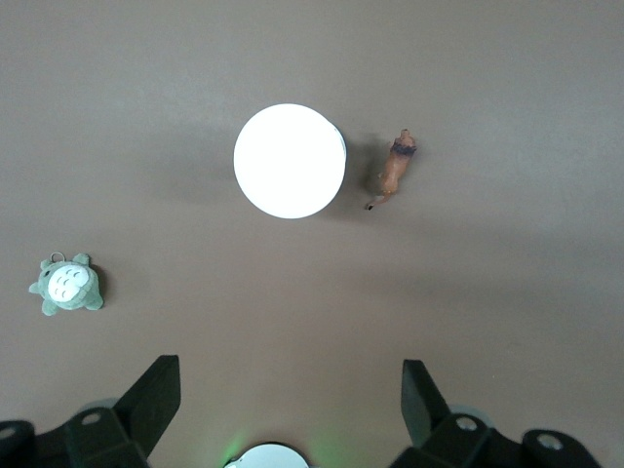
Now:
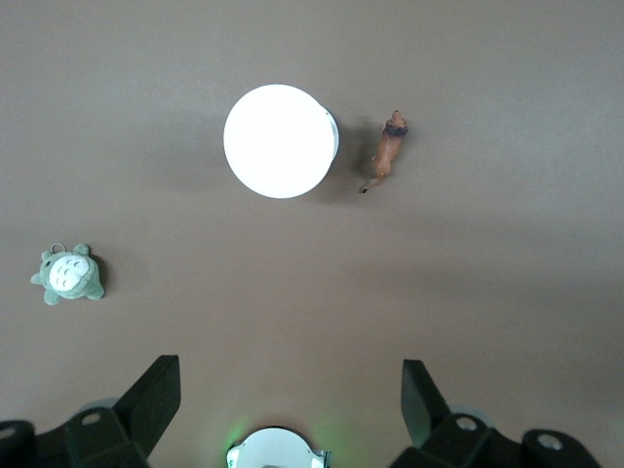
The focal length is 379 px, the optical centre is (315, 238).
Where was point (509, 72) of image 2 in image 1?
[517, 93]
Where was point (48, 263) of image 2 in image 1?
[47, 273]
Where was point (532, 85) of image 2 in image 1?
[540, 106]
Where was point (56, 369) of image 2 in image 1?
[51, 379]
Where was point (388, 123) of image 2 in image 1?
[396, 141]
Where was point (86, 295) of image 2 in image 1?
[84, 306]
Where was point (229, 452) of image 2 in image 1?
[226, 467]
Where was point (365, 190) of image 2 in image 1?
[370, 207]
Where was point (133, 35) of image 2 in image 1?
[141, 45]
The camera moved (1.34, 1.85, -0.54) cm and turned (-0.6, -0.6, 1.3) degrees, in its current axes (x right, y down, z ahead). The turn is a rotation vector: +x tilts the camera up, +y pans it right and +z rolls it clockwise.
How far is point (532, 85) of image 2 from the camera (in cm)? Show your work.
Match in image 1: (540, 106)
Lens distortion: small
With the camera's turn undone = (540, 106) rotated by (0.6, 0.6, -1.3) degrees = (543, 96)
Disparity in x = 543 - 532 = 11 px
Pixels from centre = 543 - 315 = 228 px
Depth = (focal length * move right - pixels from centre * move ahead) / disparity = (379 * 1.34 - 228 * (-0.54)) / 11 = (507.86 - (-123.12)) / 11 = 630.98 / 11 = 57.4 cm
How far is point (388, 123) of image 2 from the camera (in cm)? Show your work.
Match in image 1: (396, 141)
Lens distortion: small
With the camera's turn undone = (396, 141) rotated by (0.6, 0.6, -1.3) degrees = (398, 135)
Disparity in y = 135 - 123 = 12 px
Pixels from centre = 135 - 238 = -103 px
Depth = (focal length * move down - pixels from centre * move ahead) / disparity = (379 * 1.85 - (-103) * (-0.54)) / 12 = (701.15 - 55.62) / 12 = 645.53 / 12 = 53.8 cm
